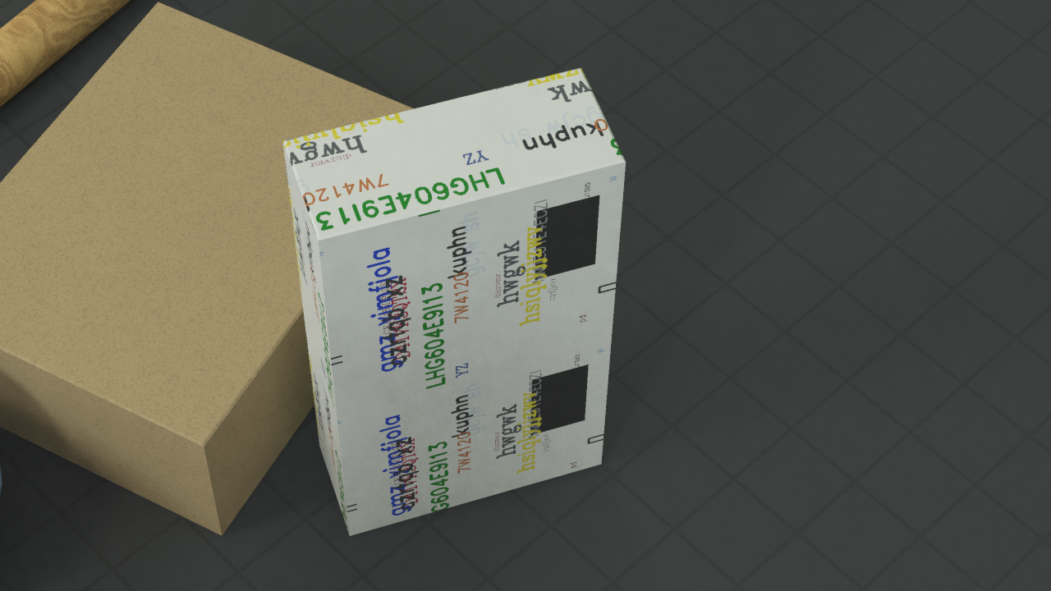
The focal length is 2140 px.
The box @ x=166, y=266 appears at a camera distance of 0.76 m.
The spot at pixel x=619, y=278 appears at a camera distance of 0.84 m.
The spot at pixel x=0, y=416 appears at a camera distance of 0.79 m.
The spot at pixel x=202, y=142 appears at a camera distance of 0.80 m.
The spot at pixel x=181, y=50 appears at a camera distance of 0.82 m.
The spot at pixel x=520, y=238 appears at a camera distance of 0.66 m.
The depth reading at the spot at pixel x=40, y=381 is 0.75 m.
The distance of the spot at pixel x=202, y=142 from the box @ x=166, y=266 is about 0.06 m.
